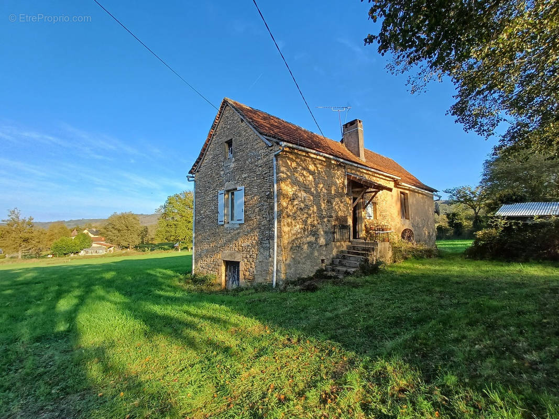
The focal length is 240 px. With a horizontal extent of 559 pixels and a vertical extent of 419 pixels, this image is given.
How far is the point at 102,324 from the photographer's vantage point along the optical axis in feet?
17.5

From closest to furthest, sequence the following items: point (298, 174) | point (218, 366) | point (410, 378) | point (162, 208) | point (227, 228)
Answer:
point (410, 378) → point (218, 366) → point (298, 174) → point (227, 228) → point (162, 208)

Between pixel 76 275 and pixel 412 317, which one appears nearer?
pixel 412 317

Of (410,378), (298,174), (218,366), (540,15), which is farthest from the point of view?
(298,174)

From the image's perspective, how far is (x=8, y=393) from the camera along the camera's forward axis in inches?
126

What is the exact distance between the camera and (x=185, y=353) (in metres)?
3.89

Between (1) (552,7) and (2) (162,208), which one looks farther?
(2) (162,208)

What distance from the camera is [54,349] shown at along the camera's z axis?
434 centimetres

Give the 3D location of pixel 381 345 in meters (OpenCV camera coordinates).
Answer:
(1.44, 1.93, 3.44)

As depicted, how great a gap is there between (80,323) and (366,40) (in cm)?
849

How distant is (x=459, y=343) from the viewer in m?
3.11

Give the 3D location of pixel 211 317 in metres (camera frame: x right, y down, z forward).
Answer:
(-1.53, 2.43, 5.47)

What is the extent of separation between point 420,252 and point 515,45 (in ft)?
33.7

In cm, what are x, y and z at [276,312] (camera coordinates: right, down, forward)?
(-7, 236, 556)

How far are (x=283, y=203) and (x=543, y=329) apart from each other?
6.50m

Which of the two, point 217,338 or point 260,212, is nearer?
point 217,338

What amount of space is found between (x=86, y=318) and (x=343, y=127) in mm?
14387

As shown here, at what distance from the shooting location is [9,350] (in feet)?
14.4

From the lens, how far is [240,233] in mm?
9953

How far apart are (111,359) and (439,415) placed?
14.7ft

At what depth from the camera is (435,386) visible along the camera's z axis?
7.97 feet

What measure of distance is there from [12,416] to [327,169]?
9.69 metres

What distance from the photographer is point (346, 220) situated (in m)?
10.6
